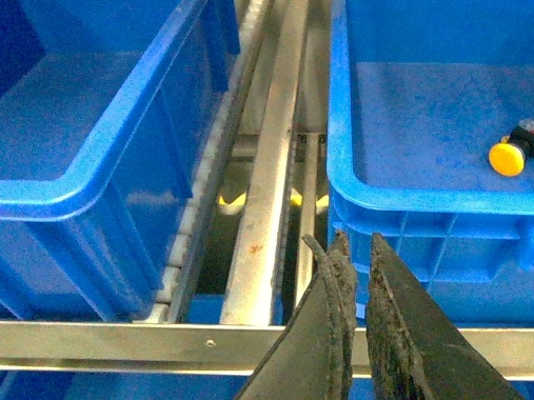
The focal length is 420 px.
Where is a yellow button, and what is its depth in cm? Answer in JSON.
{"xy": [507, 157], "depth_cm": 47.4}
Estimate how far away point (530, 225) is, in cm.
23.5
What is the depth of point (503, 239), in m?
0.240
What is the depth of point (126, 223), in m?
0.297
